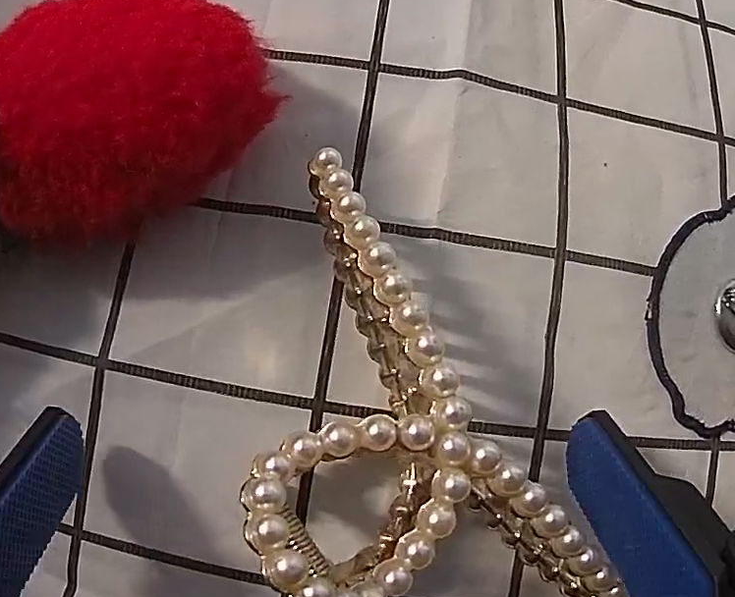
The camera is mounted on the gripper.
Tell me which of the spot at (588, 262) and the spot at (547, 515) sits nearer to the lens.
A) the spot at (588, 262)
B) the spot at (547, 515)
B

Estimate, in the real 3D scene, the distance from the spot at (547, 515) to the spot at (523, 295).
A) 3.4 cm
B) 4.8 cm
B

Would the spot at (154, 53) be more than 4 cm from the camera in this shot?
A) Yes
B) No
A

